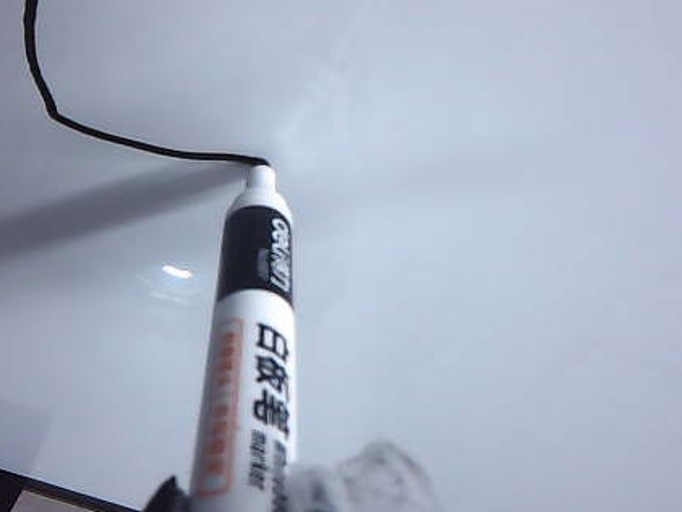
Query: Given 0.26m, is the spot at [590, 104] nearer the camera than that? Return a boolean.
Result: True
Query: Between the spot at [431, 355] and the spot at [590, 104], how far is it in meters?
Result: 0.11m
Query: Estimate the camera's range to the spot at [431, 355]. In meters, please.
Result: 0.24m
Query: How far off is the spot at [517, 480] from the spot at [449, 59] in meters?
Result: 0.20m
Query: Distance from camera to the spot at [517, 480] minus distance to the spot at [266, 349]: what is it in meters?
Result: 0.18m
